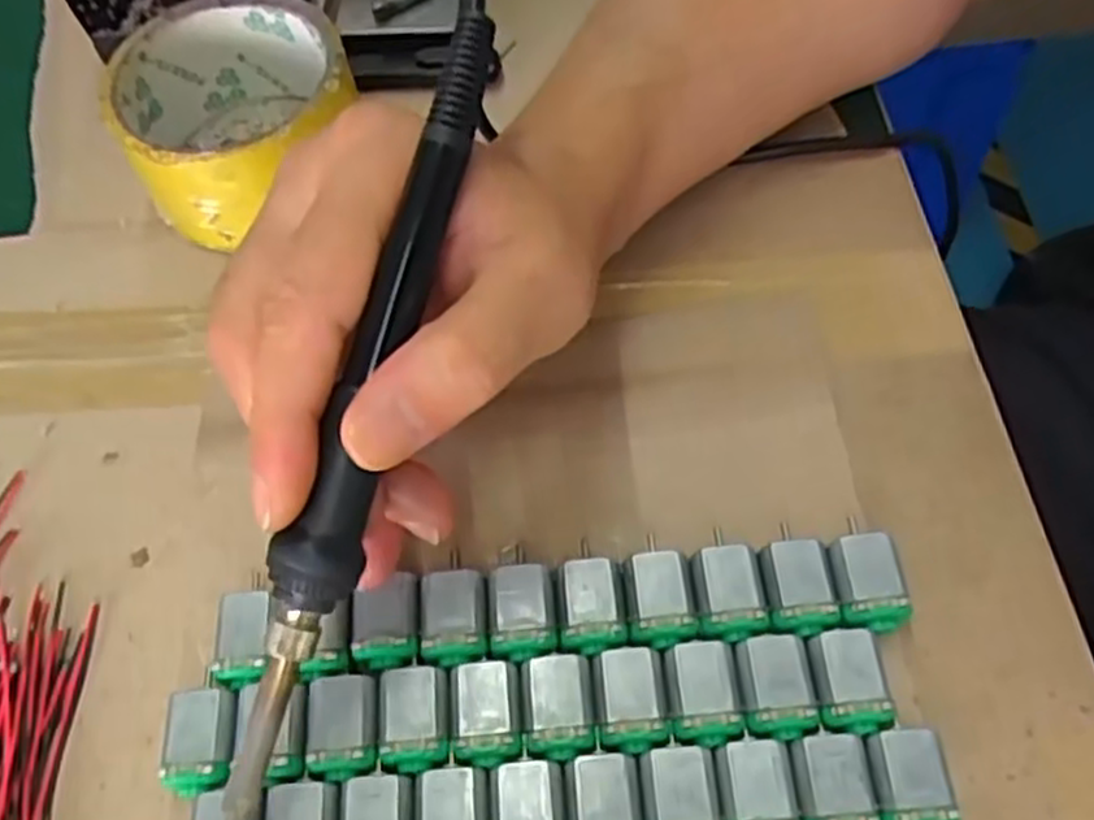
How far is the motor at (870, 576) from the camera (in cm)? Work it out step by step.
Edge pixels: (857, 533), (882, 632)
True size ~ 2.9 cm
Apparent size = sqrt((882 - 857)**2 + (632 - 533)**2) = 102 px
Focal length ~ 920 px
Depth = focal length * true size / apparent size = 920 * 2.9 / 102 = 26.2 cm
